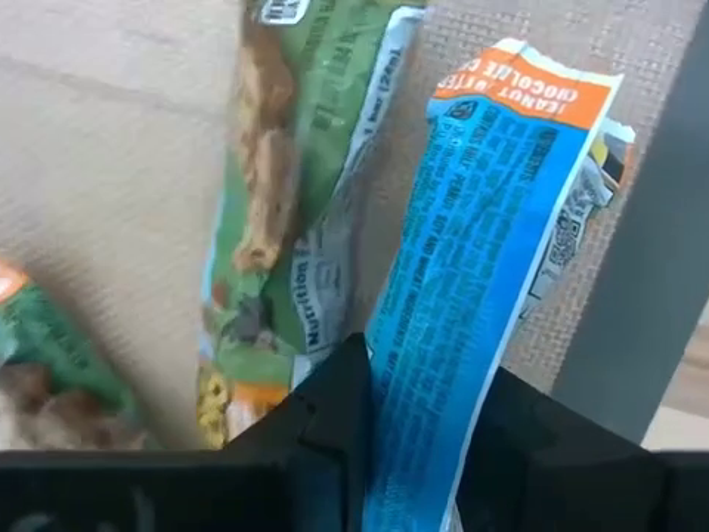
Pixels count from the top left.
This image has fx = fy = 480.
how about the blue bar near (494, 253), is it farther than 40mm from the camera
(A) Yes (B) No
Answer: A
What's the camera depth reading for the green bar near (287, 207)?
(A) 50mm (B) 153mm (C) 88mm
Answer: C
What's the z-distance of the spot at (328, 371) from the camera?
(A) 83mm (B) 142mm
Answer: A
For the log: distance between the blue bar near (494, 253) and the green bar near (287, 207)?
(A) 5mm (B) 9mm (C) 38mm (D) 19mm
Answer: C
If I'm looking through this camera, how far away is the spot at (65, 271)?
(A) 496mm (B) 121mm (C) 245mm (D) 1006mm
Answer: B
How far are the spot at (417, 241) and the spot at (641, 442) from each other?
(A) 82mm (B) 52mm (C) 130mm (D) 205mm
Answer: A
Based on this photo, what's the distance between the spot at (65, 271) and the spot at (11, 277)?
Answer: 12mm
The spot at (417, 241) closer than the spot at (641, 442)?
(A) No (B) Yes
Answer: B
